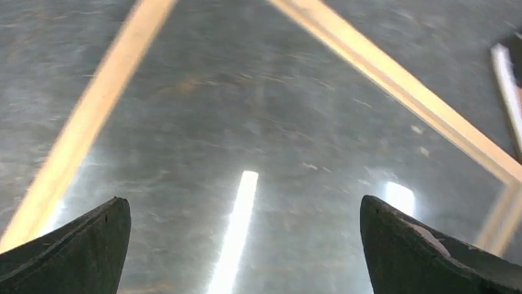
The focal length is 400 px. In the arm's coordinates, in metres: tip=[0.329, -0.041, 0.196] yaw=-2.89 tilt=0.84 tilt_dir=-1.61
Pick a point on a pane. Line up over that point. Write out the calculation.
Pane: pixel (251, 140)
Spot straight below the gripper: (176, 160)
Offset right in the image ≈ 0.064 m
Offset up in the image ≈ 0.015 m
Image right, in the arm's axes = (cos(yaw), sin(yaw)) = (cos(-2.89), sin(-2.89)) = (-0.969, -0.249)
Image up, in the arm's axes = (-sin(yaw), cos(yaw)) = (0.249, -0.969)
Move = offset right × image right + offset up × image up = 0.064 × (-0.969, -0.249) + 0.015 × (0.249, -0.969) = (-0.058, -0.030) m
New position = tip + move = (0.329, -0.041) + (-0.058, -0.030) = (0.271, -0.071) m
Length of the move = √((-0.058)² + (-0.030)²) = 0.065 m
Lined up before the move (within 0.02 m)? 0.065 ≥ 0.02, so no
